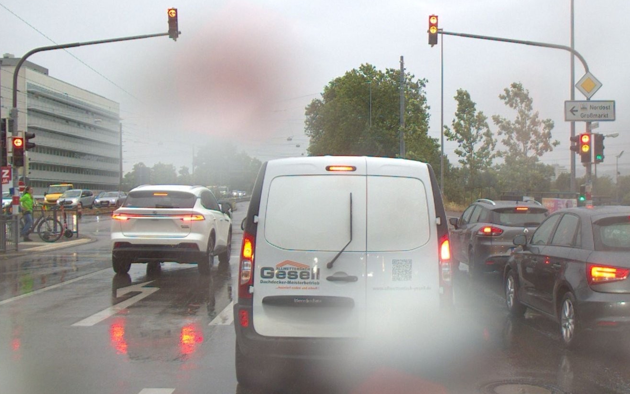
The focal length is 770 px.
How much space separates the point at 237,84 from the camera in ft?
18.9

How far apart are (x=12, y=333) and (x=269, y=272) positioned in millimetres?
19574

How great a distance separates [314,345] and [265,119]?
1.63m

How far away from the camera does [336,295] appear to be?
18.7 ft

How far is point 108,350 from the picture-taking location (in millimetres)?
14128

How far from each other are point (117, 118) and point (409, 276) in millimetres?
9625

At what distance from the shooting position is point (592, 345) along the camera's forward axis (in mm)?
7351

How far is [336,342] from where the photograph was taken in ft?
18.5

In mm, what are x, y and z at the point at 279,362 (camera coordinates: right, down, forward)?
(-259, 1159, 5675)

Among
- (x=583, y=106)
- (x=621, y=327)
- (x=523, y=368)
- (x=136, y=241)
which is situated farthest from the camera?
(x=583, y=106)

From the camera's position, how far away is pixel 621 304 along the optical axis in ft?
23.1

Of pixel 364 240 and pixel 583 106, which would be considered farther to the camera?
pixel 583 106

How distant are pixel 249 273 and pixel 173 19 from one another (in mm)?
18255

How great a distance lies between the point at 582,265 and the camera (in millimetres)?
7245

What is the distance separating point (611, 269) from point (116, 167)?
975cm

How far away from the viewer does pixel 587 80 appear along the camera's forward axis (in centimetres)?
2273

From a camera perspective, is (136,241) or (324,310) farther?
(136,241)

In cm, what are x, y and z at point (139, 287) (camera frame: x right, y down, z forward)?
(-286, 141, 1280)

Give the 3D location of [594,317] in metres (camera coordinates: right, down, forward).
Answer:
(2.66, 1.10, 7.18)

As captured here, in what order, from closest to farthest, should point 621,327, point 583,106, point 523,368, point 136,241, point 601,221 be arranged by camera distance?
point 523,368
point 621,327
point 601,221
point 136,241
point 583,106

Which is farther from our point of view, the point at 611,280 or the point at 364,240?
the point at 611,280

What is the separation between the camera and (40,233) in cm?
2375

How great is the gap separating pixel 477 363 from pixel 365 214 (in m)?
1.34
